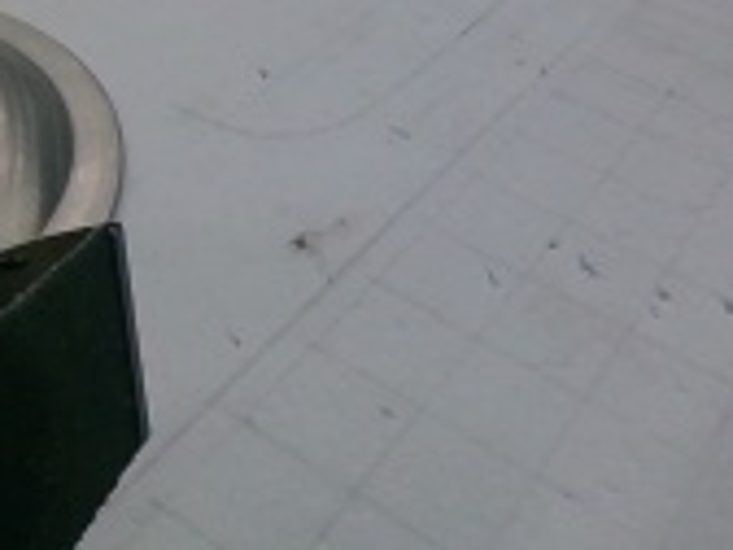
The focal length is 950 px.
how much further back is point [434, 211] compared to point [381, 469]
Roughly 2 inches farther from the camera.

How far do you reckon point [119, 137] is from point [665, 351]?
It's about 5 inches.

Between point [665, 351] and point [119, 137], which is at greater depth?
Point [119, 137], I'd say.

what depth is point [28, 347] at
That's 3 inches.

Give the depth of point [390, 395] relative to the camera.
7 inches.

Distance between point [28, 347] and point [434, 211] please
Looks like 5 inches.

